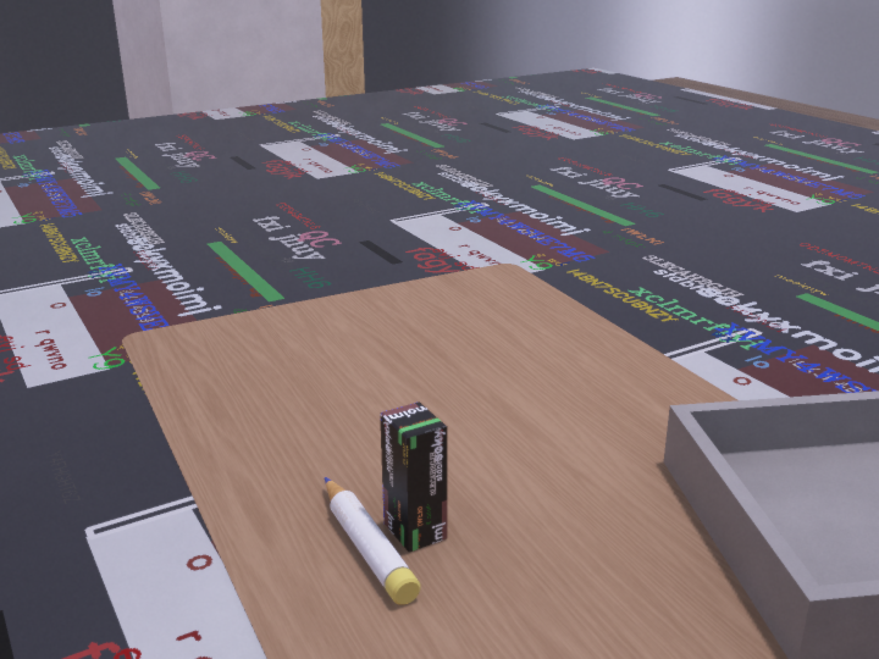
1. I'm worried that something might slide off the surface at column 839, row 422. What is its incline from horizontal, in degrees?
90°
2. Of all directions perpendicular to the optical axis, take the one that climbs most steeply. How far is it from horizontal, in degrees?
65°
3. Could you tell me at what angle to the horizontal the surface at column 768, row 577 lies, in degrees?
90°
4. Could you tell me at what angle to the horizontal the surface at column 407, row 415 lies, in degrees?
0°
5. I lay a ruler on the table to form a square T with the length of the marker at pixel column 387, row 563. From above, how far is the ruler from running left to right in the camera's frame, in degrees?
27°
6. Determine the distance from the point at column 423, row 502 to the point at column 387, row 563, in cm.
3 cm
